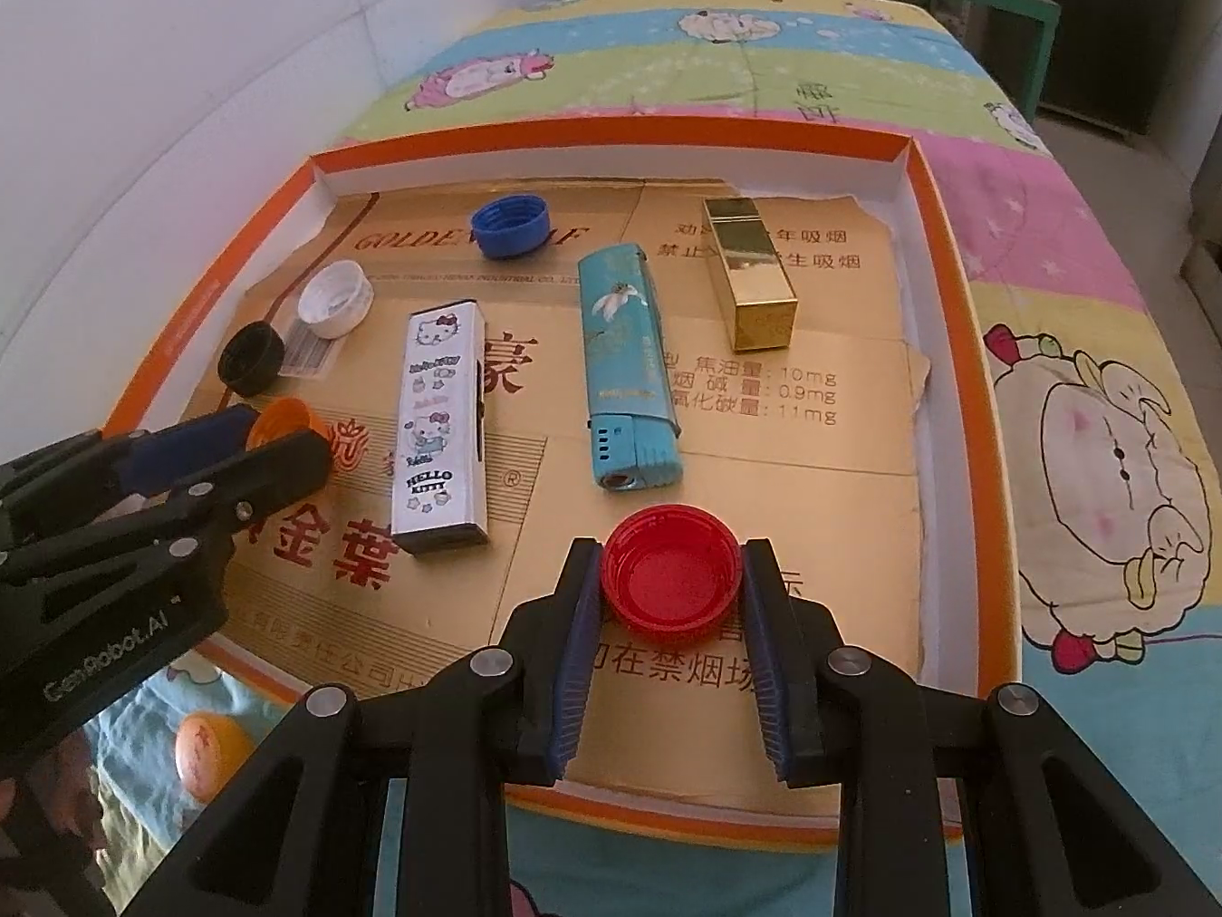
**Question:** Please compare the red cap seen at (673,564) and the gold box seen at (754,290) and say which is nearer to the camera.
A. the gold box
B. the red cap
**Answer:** B. the red cap

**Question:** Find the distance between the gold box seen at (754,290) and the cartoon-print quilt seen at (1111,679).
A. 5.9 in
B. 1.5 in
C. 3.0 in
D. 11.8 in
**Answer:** A. 5.9 in

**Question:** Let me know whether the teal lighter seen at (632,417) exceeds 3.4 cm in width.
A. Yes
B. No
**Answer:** B. No

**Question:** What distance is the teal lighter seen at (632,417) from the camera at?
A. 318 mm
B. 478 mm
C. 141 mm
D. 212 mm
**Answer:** C. 141 mm

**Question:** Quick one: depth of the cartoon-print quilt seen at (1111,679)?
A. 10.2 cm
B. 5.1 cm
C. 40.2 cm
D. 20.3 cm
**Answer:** A. 10.2 cm

